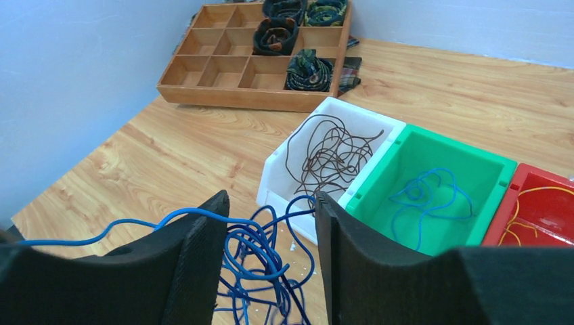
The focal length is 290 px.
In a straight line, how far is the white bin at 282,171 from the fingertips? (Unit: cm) 24.6 centimeters
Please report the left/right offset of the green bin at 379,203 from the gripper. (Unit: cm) 12.8 centimeters right
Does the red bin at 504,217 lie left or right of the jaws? right
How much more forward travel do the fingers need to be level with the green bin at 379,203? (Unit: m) 0.119 meters
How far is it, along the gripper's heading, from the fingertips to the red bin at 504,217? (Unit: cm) 5.4 centimeters
